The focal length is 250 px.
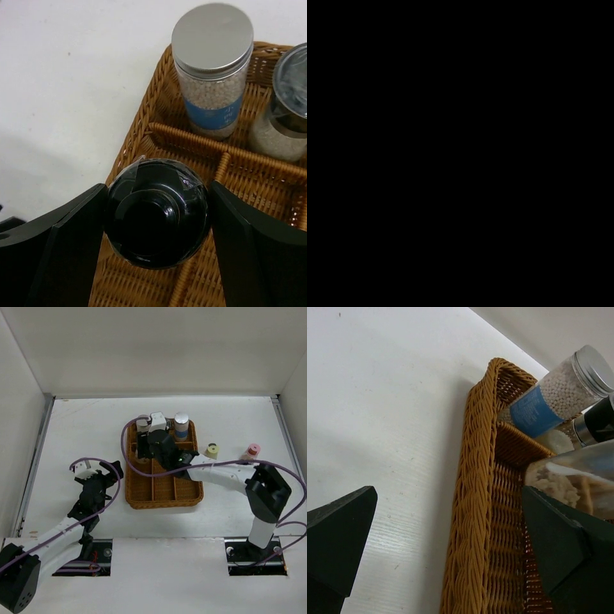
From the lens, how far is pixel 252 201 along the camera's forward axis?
27.4cm

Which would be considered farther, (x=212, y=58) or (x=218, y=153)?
(x=218, y=153)

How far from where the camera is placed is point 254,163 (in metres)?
0.244

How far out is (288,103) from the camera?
0.166 meters

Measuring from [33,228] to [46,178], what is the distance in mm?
289

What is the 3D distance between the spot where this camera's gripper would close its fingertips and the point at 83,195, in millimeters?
45

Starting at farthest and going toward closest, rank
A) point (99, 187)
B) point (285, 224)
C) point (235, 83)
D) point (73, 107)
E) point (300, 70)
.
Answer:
point (73, 107) > point (235, 83) > point (300, 70) > point (99, 187) > point (285, 224)

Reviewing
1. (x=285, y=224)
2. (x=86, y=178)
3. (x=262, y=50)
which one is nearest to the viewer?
(x=285, y=224)

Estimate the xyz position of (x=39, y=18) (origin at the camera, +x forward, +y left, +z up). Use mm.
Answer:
(451, 200, 238)

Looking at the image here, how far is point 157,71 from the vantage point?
0.287 metres

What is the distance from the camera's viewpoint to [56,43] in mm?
424

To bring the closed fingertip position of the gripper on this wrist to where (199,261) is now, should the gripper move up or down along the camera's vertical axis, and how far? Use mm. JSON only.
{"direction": "down", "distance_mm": 97}

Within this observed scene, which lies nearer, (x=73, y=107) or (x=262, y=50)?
(x=262, y=50)

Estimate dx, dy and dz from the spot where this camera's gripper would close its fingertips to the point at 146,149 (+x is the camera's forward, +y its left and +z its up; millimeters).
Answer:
(146, 11, 25)

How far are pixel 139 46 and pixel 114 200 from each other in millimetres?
315

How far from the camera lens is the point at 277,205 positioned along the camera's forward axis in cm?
26.7

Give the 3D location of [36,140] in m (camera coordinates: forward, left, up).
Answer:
(0.375, 0.170, 0.019)

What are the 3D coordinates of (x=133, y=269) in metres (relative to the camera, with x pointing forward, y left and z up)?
(0.283, 0.023, -0.131)

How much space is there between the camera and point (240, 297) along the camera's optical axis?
0.087m

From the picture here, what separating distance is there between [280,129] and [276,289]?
0.173 metres

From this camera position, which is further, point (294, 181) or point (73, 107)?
point (73, 107)

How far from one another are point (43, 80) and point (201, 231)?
0.379 m

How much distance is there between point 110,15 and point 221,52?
31.4cm

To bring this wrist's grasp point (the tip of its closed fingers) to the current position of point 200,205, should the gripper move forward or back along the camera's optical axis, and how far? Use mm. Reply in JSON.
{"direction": "back", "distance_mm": 24}

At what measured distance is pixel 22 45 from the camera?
441mm

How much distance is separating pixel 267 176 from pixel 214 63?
15.5 centimetres

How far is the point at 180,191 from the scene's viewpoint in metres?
0.121
